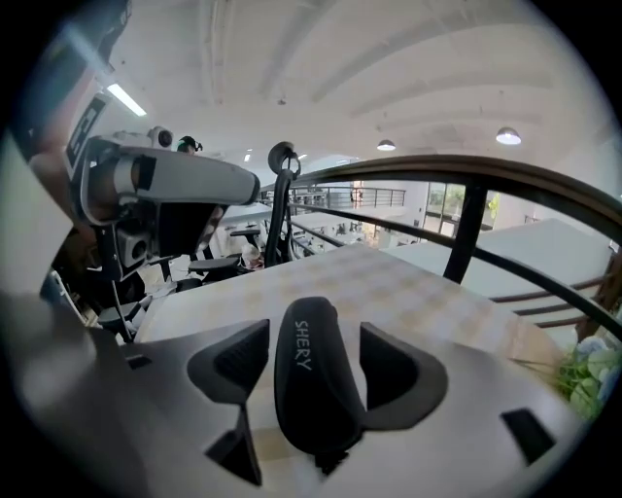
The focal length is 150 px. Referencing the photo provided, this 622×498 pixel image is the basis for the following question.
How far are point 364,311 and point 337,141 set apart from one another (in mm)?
5575

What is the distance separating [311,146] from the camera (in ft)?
13.124

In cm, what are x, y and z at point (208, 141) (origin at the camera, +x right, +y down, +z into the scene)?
(-266.4, -276.0, 270.3)

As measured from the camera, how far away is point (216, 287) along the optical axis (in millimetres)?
288

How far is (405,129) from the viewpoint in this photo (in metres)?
3.921

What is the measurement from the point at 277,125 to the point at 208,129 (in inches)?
72.06

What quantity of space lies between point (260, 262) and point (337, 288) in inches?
33.46

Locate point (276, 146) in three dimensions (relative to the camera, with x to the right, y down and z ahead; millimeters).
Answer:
(-171, -477, 575)

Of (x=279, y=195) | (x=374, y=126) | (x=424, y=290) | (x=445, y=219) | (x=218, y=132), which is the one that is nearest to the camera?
(x=424, y=290)

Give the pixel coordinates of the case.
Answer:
[309, 373]

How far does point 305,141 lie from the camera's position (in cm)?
385.3

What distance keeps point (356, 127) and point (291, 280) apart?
6044 mm

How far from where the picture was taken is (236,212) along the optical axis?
134.8 cm

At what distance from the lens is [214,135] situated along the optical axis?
2.694 m

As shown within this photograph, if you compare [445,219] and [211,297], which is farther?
[445,219]

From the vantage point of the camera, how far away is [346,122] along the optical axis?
12.869 ft

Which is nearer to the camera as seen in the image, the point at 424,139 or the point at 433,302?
the point at 433,302

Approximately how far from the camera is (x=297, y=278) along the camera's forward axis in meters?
0.313
